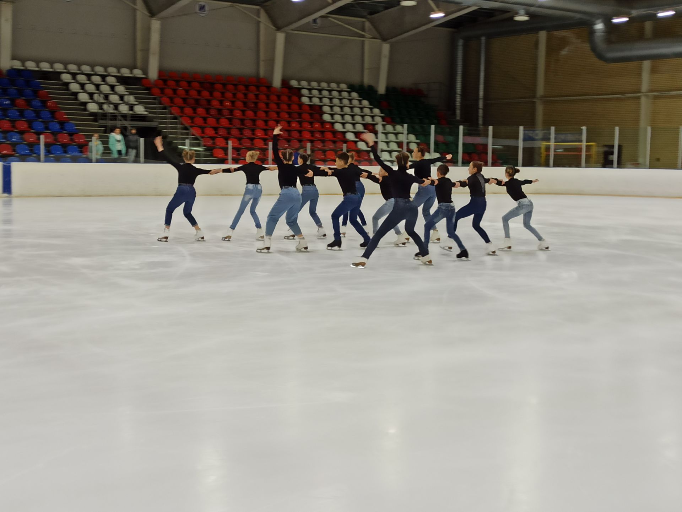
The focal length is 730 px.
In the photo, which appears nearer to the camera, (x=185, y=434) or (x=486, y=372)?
(x=185, y=434)

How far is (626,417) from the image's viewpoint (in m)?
3.66

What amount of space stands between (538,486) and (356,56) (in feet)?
96.2

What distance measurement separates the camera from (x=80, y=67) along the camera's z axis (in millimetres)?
24391

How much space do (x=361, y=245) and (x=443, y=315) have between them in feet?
14.0

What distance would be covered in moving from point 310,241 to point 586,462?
26.9 ft

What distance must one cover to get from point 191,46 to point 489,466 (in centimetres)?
2603

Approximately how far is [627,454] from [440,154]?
66.0 ft

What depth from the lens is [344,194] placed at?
10.1m

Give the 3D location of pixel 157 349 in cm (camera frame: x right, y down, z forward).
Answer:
(-121, 62, 486)

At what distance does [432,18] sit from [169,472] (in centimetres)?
2610

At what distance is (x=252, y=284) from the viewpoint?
24.3 feet

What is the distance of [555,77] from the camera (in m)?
29.5

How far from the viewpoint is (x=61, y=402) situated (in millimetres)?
3803

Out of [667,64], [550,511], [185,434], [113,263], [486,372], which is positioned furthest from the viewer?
[667,64]

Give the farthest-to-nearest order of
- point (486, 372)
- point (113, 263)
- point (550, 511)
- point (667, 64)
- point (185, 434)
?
point (667, 64)
point (113, 263)
point (486, 372)
point (185, 434)
point (550, 511)

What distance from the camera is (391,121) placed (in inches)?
1144

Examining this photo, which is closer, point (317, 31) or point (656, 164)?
point (656, 164)

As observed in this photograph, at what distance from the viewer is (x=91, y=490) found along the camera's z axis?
9.16 feet

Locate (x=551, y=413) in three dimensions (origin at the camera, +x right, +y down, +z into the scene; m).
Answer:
(1.07, 0.80, 3.74)

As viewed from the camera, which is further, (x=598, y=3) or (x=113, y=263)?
(x=598, y=3)

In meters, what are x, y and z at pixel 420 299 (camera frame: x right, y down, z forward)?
(0.73, 0.40, 6.76)

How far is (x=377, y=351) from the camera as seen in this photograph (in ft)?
16.1
